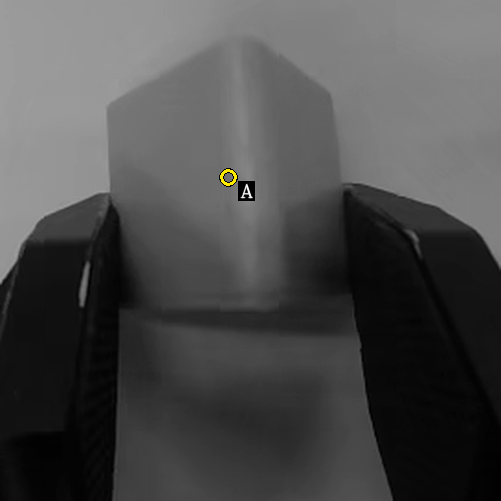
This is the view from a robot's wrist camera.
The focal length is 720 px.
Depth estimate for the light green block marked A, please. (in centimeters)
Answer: 7.9
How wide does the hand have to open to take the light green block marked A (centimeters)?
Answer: 3.0
